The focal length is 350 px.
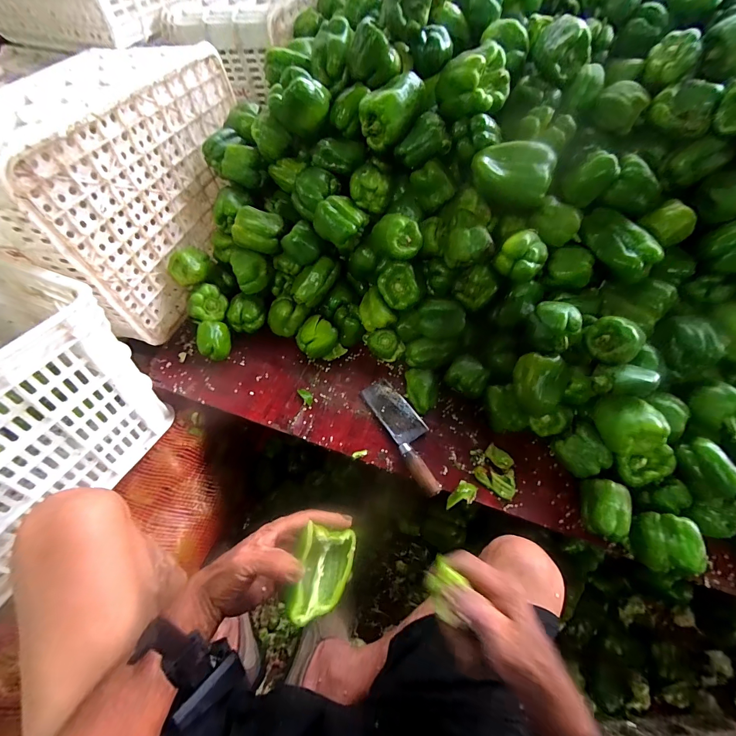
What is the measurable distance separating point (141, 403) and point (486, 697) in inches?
24.55

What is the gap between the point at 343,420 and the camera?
614 mm

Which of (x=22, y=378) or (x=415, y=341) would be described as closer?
(x=22, y=378)

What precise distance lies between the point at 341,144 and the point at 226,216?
0.245 metres

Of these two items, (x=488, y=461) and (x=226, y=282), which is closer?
(x=488, y=461)

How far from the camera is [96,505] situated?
345 millimetres

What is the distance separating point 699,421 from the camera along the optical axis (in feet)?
1.818

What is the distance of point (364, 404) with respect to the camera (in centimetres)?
63.2

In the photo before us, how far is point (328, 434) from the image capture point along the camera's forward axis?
1.962 feet

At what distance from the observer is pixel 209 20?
0.764m

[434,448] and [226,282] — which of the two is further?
[226,282]

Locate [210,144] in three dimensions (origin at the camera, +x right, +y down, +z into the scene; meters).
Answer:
(-0.292, -0.415, 0.647)

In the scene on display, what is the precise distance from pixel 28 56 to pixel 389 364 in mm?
1155

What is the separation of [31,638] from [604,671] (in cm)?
82.5

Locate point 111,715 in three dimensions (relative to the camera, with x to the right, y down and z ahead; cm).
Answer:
(-20.1, 27.3, 27.5)

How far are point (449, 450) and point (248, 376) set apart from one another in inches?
15.16

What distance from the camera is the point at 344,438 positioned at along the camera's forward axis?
0.599m

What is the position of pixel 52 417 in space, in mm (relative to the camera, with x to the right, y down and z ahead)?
(-400, 63, 443)

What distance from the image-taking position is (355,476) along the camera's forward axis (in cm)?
76.1

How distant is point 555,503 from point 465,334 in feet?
1.063

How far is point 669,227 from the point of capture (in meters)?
0.543
